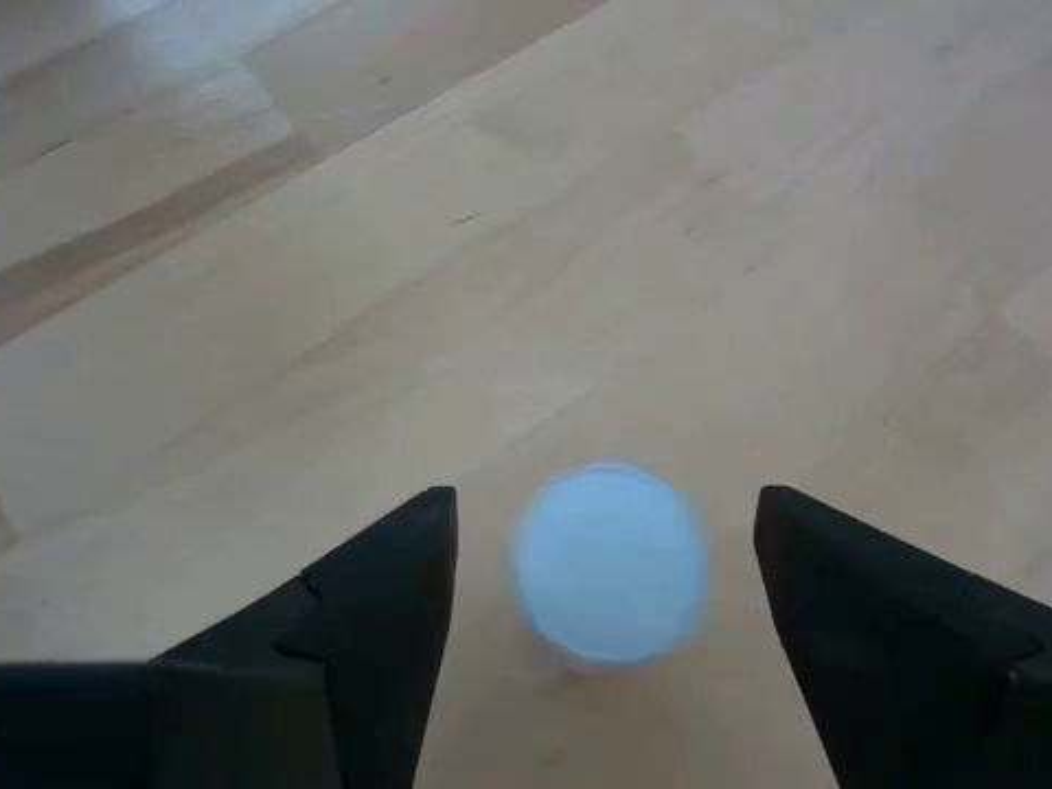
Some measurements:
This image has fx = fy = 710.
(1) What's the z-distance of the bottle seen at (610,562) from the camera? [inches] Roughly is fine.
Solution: Approximately 4 inches.
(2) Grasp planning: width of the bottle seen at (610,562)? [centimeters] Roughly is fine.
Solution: Approximately 3 centimeters.
